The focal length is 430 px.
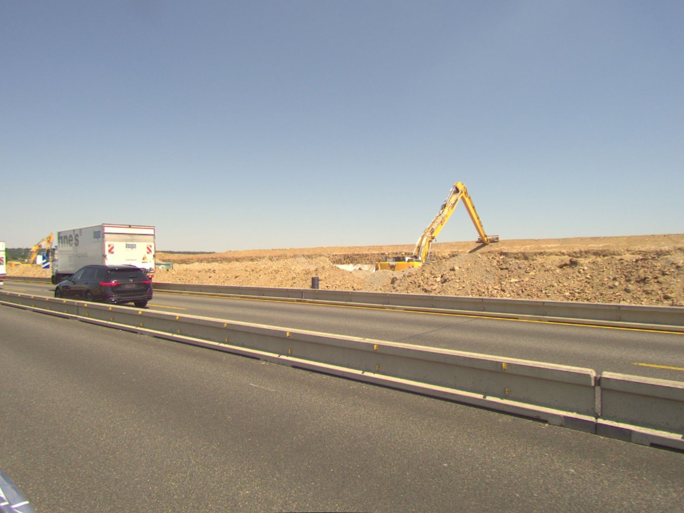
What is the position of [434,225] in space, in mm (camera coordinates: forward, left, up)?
(32423, -6931, 2277)

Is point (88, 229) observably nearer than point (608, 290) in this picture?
No

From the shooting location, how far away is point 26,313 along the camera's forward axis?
13227 millimetres

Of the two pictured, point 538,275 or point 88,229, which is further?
point 88,229

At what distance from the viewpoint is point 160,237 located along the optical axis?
20728 mm

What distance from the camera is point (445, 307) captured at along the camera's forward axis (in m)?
12.2

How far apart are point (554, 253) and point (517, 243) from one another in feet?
13.0

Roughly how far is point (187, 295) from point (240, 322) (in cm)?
1092

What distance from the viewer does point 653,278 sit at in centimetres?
1390

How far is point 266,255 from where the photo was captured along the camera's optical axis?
61.0 m

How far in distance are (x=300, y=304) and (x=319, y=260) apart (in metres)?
37.9

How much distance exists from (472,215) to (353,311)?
28320 mm

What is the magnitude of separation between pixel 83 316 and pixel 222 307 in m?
4.57

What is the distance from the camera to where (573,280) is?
619 inches

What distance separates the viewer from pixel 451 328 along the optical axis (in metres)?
9.49

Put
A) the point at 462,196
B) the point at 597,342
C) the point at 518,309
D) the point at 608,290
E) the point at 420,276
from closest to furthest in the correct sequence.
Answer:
the point at 597,342
the point at 518,309
the point at 608,290
the point at 420,276
the point at 462,196

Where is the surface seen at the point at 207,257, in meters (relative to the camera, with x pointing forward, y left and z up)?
(70.70, 22.70, -0.23)

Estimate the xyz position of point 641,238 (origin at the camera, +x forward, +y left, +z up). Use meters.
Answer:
(34.51, -23.44, 1.37)

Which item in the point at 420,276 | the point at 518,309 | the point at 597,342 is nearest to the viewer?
the point at 597,342

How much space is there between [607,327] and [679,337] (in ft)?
4.73

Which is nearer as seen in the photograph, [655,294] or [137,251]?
[655,294]

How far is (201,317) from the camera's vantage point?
1168cm

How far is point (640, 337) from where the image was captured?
8.42 m
